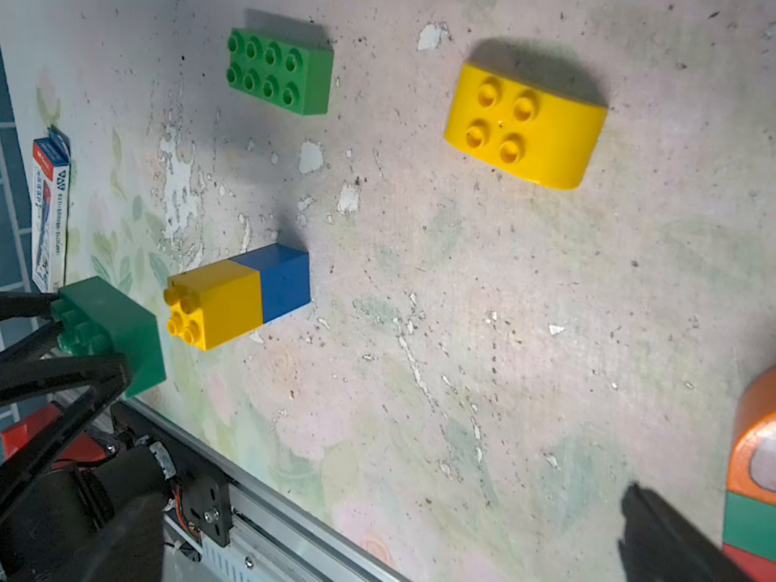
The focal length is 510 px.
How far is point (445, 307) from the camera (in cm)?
26.1
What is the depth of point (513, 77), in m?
0.215
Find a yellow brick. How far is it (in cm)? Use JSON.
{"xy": [520, 128], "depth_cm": 19.7}
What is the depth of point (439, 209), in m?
0.252
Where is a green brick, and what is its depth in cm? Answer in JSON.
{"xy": [281, 72], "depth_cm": 27.2}
